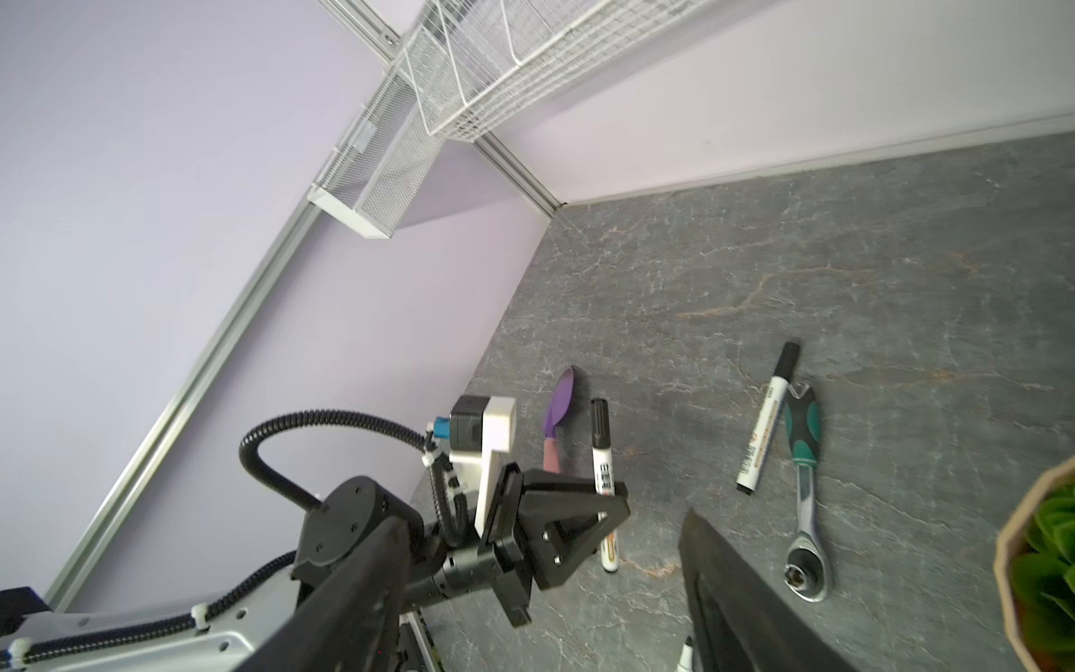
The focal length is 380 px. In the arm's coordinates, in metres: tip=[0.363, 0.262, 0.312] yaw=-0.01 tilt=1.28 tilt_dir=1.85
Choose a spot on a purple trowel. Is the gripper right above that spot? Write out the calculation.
Purple trowel: at (561, 393)
Where the gripper would land: (836, 624)
Offset right in the image ≈ -0.218 m
Offset up in the image ≈ 0.246 m
Image right, in the arm's axes = (cos(yaw), sin(yaw)) = (cos(-0.01), sin(-0.01)) = (1.000, -0.010)
Image up, in the arm's axes = (-sin(yaw), cos(yaw)) = (0.010, 1.000)
Move = offset right × image right + offset up × image up = -0.218 × (1.000, -0.010) + 0.246 × (0.010, 1.000) = (-0.216, 0.248) m
Goal = tip + move = (0.363, 0.262) + (-0.216, 0.248) = (0.147, 0.510) m
Length of the move = √((-0.216)² + 0.248²) = 0.329 m
Lined up (within 0.02 m)? 0.329 ≥ 0.02, so no
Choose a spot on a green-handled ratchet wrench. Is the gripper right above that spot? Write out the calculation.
Green-handled ratchet wrench: at (808, 579)
Where the gripper would land: (836, 624)
Offset right in the image ≈ -0.002 m
Offset up in the image ≈ 0.022 m
Image right, in the arm's axes = (cos(yaw), sin(yaw)) = (cos(-0.01), sin(-0.01)) = (1.000, -0.010)
Image up, in the arm's axes = (-sin(yaw), cos(yaw)) = (0.010, 1.000)
Move = offset right × image right + offset up × image up = -0.002 × (1.000, -0.010) + 0.022 × (0.010, 1.000) = (-0.002, 0.022) m
Goal = tip + move = (0.363, 0.262) + (-0.002, 0.022) = (0.361, 0.284) m
Length of the move = √((-0.002)² + 0.022²) = 0.022 m
Lined up (within 0.02 m)? 0.022 ≥ 0.02, so no
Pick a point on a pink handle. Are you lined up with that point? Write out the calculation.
Pink handle: at (550, 453)
Where the gripper would land: (836, 624)
Offset right in the image ≈ -0.240 m
Offset up in the image ≈ 0.172 m
Image right, in the arm's axes = (cos(yaw), sin(yaw)) = (cos(-0.01), sin(-0.01)) = (1.000, -0.010)
Image up, in the arm's axes = (-sin(yaw), cos(yaw)) = (0.010, 1.000)
Move = offset right × image right + offset up × image up = -0.240 × (1.000, -0.010) + 0.172 × (0.010, 1.000) = (-0.238, 0.174) m
Goal = tip + move = (0.363, 0.262) + (-0.238, 0.174) = (0.125, 0.436) m
Length of the move = √((-0.238)² + 0.174²) = 0.295 m
Lined up (within 0.02 m)? 0.295 ≥ 0.02, so no
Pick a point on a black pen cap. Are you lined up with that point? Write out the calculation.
Black pen cap: at (789, 355)
Where the gripper would land: (836, 624)
Offset right in the image ≈ 0.045 m, after correcting for the viewing angle (in raw pixels, the point is left of the landing spot)
Offset up in the image ≈ 0.184 m
Image right, in the arm's axes = (cos(yaw), sin(yaw)) = (cos(-0.01), sin(-0.01)) = (1.000, -0.010)
Image up, in the arm's axes = (-sin(yaw), cos(yaw)) = (0.010, 1.000)
Move = offset right × image right + offset up × image up = 0.045 × (1.000, -0.010) + 0.184 × (0.010, 1.000) = (0.047, 0.184) m
Goal = tip + move = (0.363, 0.262) + (0.047, 0.184) = (0.410, 0.446) m
Length of the move = √(0.047² + 0.184²) = 0.190 m
Lined up (within 0.02 m)? 0.190 ≥ 0.02, so no
